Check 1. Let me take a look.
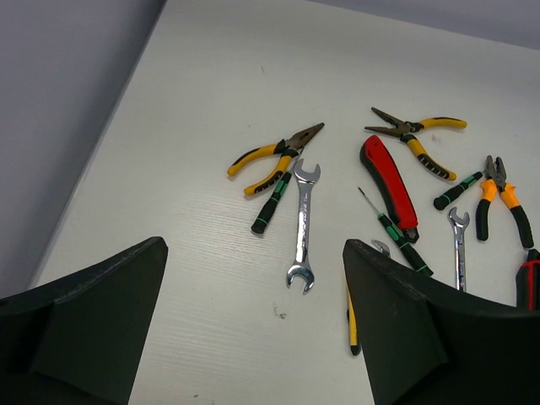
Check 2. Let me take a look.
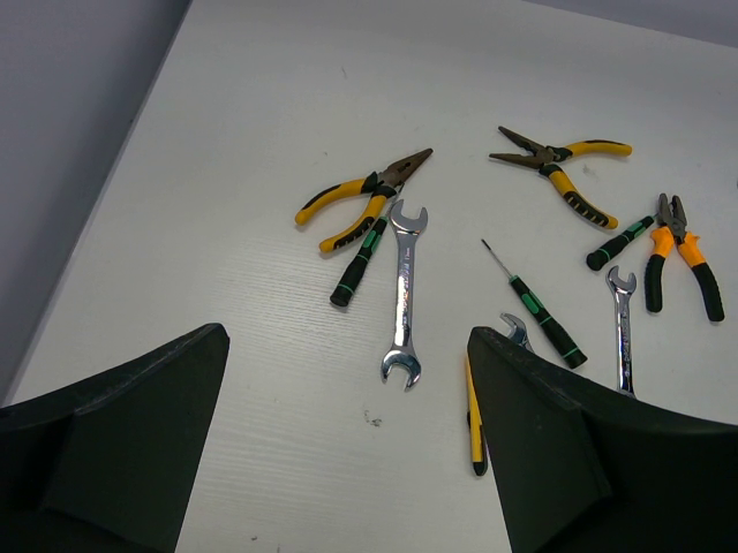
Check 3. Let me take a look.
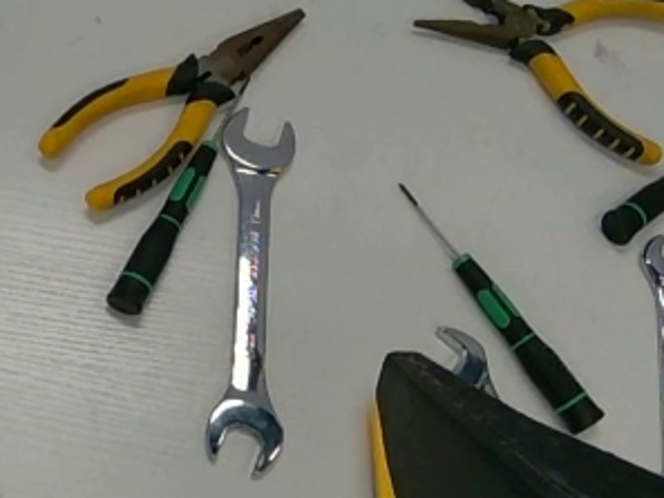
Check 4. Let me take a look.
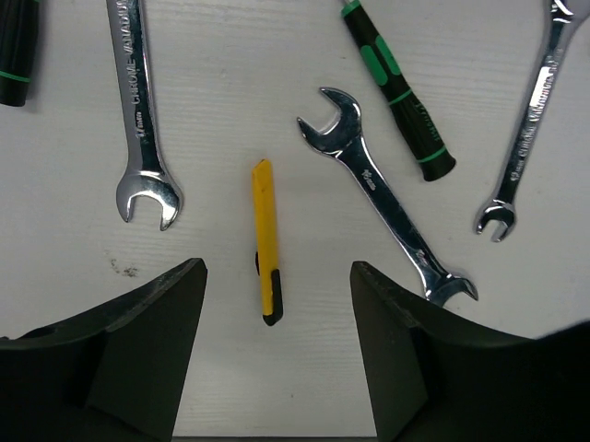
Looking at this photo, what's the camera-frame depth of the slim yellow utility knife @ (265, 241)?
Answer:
Close to 20.1 centimeters.
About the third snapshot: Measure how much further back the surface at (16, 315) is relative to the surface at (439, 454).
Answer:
That's about 25.4 centimeters.
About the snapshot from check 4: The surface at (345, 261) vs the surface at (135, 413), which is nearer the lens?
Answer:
The surface at (135, 413) is closer.
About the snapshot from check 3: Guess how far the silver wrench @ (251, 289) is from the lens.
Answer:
I'd estimate 41.1 centimeters.
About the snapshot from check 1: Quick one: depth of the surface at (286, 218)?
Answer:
It's 43.0 centimeters away.
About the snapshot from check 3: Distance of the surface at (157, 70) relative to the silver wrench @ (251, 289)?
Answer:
I'd say 12.1 centimeters.
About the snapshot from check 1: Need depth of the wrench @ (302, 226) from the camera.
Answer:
The wrench @ (302, 226) sits about 42.5 centimeters away.
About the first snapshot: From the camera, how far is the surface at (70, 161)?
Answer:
The camera is 44.0 centimeters from the surface at (70, 161).
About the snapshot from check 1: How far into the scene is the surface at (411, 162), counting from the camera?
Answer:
47.9 centimeters or so.
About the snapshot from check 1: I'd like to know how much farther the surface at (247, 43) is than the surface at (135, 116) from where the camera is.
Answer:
It's 7.3 centimeters farther away.
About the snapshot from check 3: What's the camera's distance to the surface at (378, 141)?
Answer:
Somewhere near 46.4 centimeters.
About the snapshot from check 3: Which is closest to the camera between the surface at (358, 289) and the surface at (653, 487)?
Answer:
The surface at (653, 487) is closer to the camera.
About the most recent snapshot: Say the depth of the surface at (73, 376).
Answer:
Roughly 6.1 centimeters.
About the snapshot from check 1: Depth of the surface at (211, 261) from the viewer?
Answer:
Somewhere near 40.0 centimeters.
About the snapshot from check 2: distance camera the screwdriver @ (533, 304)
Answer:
41.0 centimeters.
